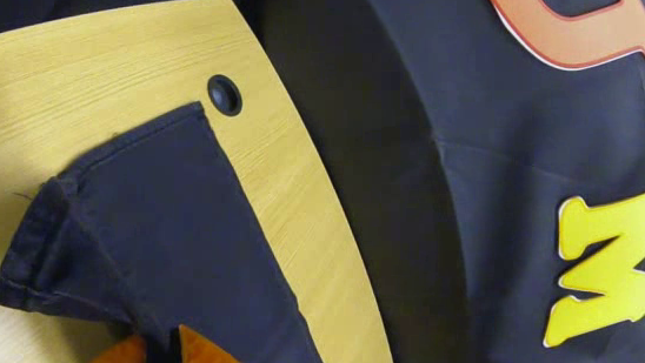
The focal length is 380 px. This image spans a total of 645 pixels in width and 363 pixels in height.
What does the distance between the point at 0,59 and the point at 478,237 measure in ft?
1.983

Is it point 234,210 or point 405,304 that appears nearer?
point 234,210

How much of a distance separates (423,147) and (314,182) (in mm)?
157

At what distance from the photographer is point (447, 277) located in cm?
58.3

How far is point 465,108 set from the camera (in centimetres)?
43.9

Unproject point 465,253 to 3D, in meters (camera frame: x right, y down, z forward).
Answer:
(0.230, 0.118, 0.548)

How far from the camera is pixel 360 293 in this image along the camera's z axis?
598 millimetres

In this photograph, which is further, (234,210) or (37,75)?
(234,210)

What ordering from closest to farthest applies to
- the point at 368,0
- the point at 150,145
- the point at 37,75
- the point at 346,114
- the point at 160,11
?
1. the point at 37,75
2. the point at 150,145
3. the point at 160,11
4. the point at 368,0
5. the point at 346,114

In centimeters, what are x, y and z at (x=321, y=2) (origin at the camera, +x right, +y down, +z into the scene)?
(1.8, -24.3, 41.8)

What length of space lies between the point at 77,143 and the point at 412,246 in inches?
19.64

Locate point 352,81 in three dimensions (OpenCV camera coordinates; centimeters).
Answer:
(4.5, -14.0, 46.6)

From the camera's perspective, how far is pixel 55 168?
0.205 m

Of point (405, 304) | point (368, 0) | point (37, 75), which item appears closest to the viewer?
point (37, 75)

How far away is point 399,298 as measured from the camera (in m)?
0.640

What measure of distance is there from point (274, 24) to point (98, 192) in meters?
0.355

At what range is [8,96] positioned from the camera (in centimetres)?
18.0

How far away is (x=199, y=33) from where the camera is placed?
0.377 m

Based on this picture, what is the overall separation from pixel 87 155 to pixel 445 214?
46.3 centimetres

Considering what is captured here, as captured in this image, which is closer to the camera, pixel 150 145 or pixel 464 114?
pixel 150 145

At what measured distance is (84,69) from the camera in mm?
239

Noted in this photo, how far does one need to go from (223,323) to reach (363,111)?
0.333 m

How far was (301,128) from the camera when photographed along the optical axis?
51.8cm
